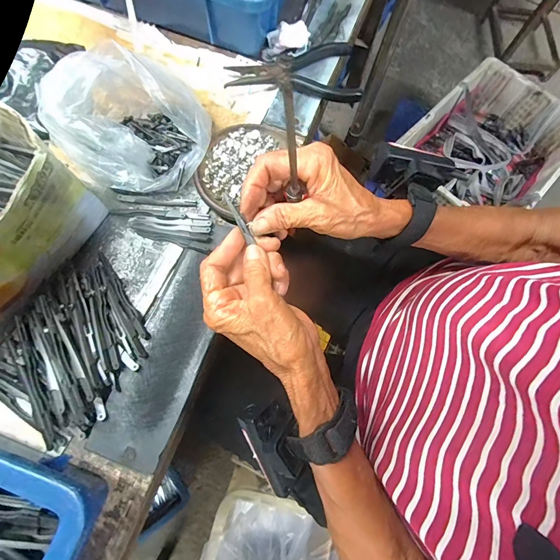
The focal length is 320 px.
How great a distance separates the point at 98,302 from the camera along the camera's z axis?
10.99 inches

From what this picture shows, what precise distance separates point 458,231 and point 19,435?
1.354 ft

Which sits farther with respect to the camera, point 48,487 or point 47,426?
point 47,426

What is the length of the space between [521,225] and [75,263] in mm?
416

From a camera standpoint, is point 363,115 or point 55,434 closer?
point 55,434

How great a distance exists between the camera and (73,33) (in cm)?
38.9

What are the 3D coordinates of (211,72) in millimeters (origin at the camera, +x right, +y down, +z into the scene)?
(-82, -248, 384)

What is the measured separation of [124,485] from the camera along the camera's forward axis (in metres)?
0.253

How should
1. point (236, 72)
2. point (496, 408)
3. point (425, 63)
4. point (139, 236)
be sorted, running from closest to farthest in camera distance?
point (496, 408)
point (139, 236)
point (236, 72)
point (425, 63)

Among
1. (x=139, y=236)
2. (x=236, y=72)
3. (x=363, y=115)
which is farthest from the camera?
(x=363, y=115)

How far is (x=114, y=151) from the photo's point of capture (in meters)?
0.282

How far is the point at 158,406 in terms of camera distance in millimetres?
261

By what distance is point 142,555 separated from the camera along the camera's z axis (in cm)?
74.8

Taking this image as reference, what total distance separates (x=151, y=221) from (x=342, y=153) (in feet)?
2.911

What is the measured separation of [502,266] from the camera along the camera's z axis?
284 mm

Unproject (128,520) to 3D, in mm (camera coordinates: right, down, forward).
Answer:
(-117, 184, 247)

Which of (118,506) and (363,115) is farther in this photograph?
(363,115)

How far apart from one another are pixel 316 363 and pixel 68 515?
17.1cm

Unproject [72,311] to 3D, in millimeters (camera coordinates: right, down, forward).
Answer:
(-175, 27, 271)

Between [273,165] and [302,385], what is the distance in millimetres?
155

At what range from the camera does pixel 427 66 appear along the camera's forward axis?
52.49 inches

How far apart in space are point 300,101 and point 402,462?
0.377 meters

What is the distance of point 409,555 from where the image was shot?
0.238m
